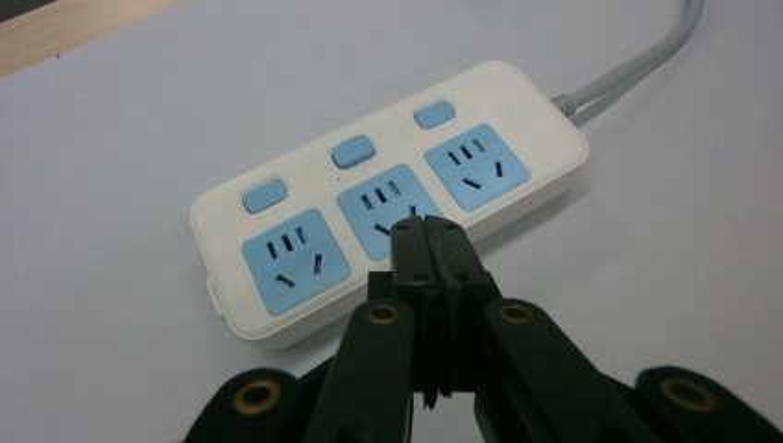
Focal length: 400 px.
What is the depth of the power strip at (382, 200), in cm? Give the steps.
Actual size ≈ 16.6 cm
Edges: (210, 287), (558, 113)
Apparent size = √((558 − 210)² + (287 − 113)²) = 389 px
Depth = focal length × actual size / apparent size = 400 × 16.6 / 389 = 17.1 cm
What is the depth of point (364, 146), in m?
0.17
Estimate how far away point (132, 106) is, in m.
0.23
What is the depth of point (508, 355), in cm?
6.2
